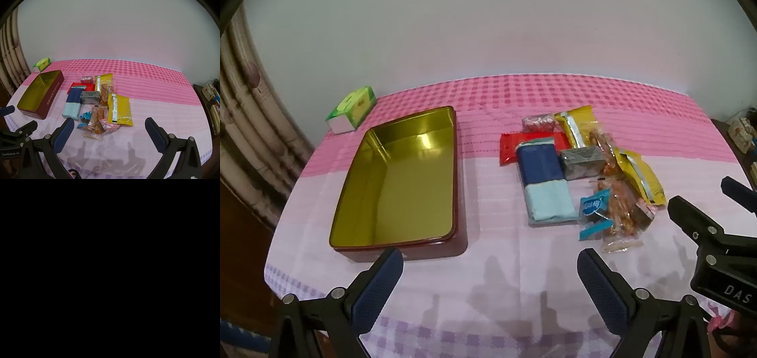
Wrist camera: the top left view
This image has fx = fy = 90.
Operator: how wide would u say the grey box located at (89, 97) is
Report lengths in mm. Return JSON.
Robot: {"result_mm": 40}
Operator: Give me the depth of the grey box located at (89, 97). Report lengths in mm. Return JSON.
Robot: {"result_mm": 241}
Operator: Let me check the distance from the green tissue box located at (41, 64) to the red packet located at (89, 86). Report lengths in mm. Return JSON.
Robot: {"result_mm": 470}
